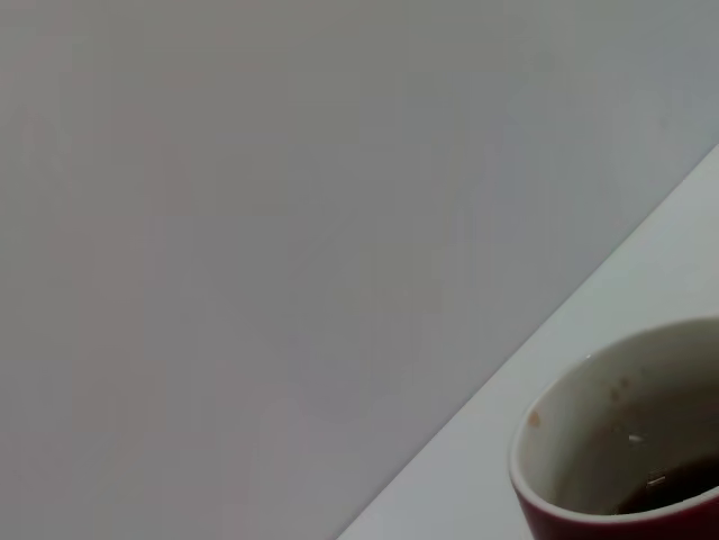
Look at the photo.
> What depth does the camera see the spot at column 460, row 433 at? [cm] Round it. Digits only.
48
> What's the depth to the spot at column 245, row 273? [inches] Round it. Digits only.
15
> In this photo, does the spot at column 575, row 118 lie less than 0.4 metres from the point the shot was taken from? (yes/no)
no
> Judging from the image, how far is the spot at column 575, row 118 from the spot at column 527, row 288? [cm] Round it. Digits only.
14
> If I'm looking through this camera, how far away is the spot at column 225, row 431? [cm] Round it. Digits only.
38
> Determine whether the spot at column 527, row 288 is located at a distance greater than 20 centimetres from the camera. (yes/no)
yes
